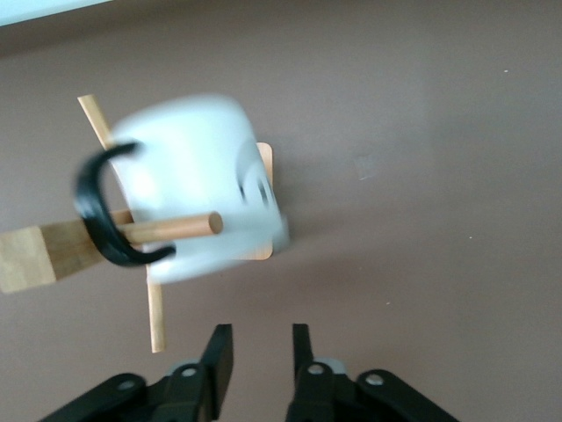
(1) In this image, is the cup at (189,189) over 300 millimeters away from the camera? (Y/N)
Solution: N
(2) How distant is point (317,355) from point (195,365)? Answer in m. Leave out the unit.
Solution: 0.409
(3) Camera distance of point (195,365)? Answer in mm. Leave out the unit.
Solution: 121
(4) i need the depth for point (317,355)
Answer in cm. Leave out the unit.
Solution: 49.2
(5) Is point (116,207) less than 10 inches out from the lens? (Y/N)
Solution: N
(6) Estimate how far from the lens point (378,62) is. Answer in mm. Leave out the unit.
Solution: 445
